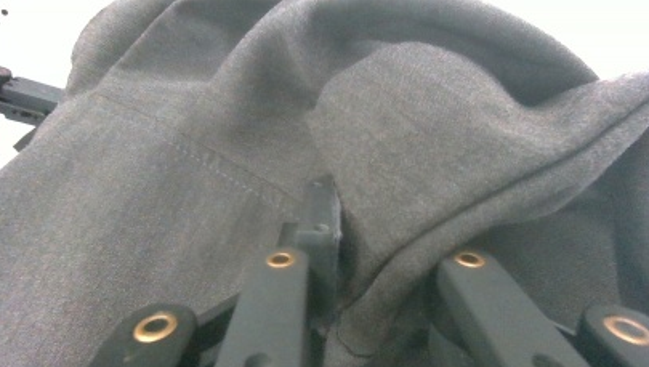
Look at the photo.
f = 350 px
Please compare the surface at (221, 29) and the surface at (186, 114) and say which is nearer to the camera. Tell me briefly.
Going with the surface at (186, 114).
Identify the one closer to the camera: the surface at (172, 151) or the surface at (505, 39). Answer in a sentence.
That would be the surface at (505, 39).
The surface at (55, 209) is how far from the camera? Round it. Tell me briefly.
Looks like 5 inches.
